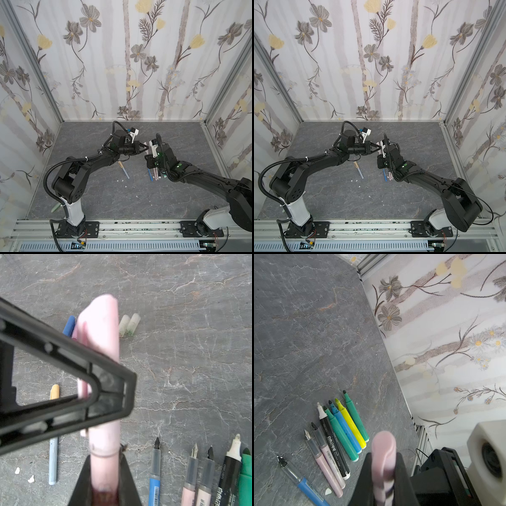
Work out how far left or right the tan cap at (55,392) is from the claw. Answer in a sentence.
The TCP must translate sideways to align with the tan cap at (55,392), by 80 mm left.
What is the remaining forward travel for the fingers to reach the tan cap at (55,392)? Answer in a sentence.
The approach-axis offset between the TCP and the tan cap at (55,392) is 171 mm.
